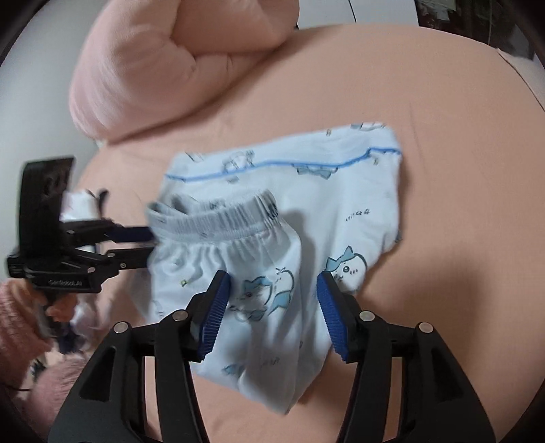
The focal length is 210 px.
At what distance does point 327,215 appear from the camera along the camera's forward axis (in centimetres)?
13.8

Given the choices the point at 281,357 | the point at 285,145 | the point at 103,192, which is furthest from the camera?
the point at 103,192

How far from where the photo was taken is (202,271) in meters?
0.14

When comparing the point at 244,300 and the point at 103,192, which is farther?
the point at 103,192

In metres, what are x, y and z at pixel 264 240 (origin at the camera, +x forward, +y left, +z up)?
(0.129, 0.004, -0.008)

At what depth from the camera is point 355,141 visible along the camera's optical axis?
145 mm

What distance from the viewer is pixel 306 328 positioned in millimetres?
119

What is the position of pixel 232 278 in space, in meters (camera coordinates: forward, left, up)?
(0.130, 0.025, -0.032)

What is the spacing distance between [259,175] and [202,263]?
0.09m

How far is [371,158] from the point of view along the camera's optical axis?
135mm

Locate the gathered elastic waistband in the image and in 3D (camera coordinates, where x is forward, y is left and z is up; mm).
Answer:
(218, 218), at (131, 34, 6)

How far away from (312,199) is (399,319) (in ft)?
0.36

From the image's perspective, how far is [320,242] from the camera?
0.13 metres

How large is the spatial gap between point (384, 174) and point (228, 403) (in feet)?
0.78

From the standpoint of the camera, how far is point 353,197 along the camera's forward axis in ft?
0.44

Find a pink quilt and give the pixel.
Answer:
[177, 61]

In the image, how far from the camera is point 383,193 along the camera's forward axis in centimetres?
12.5

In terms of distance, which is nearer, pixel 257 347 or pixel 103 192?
pixel 257 347

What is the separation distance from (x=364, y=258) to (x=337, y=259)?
0.70 inches
